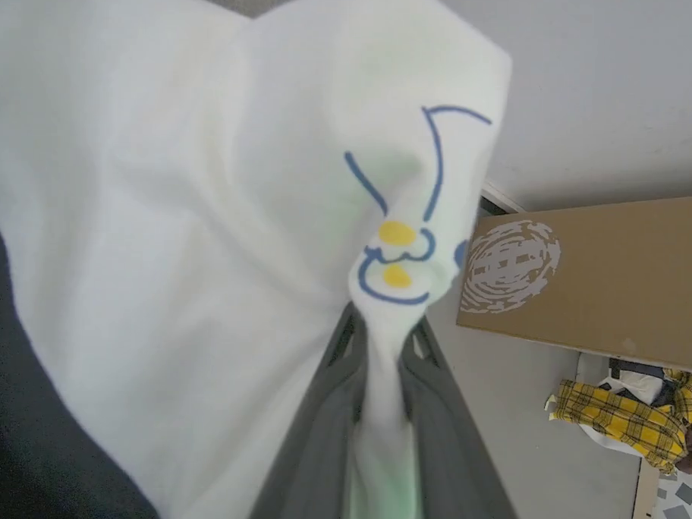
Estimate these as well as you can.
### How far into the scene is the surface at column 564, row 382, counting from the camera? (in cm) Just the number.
93.7

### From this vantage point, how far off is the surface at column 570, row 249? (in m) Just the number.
0.604

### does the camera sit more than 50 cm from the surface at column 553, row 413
Yes.

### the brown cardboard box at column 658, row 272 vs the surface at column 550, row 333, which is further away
surface at column 550, row 333

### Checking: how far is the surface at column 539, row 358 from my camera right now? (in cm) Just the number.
91.0

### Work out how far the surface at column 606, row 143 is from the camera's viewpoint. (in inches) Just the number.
19.4

